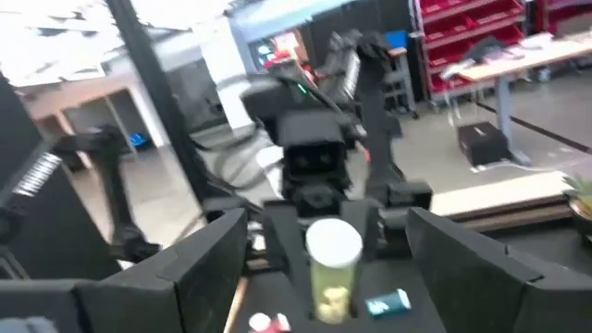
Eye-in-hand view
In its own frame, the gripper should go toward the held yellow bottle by one centimetre to the right and five centimetres down.
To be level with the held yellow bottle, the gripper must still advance three centimetres.
